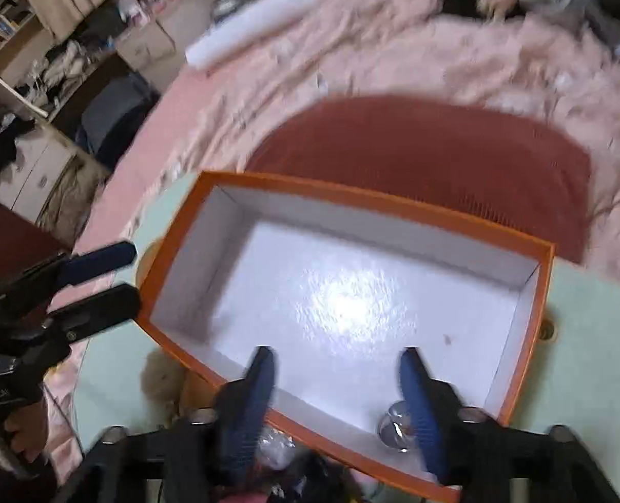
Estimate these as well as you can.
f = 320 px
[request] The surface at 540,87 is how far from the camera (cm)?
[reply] Close to 31.5 centimeters.
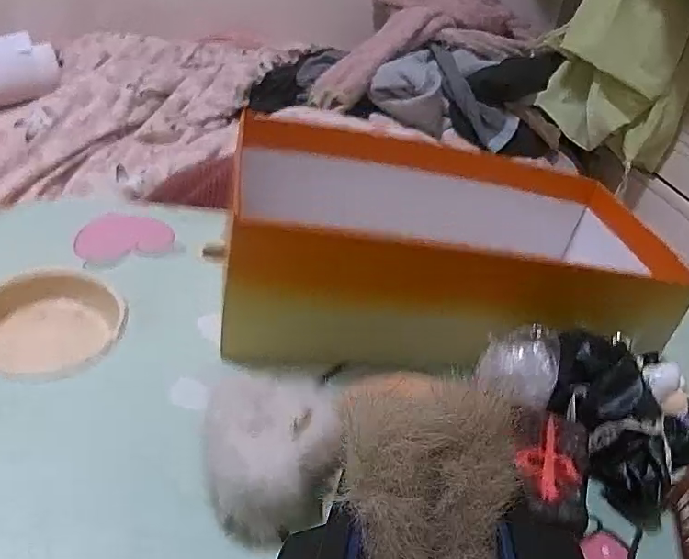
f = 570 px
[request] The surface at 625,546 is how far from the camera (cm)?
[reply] Close to 17.0 centimeters.
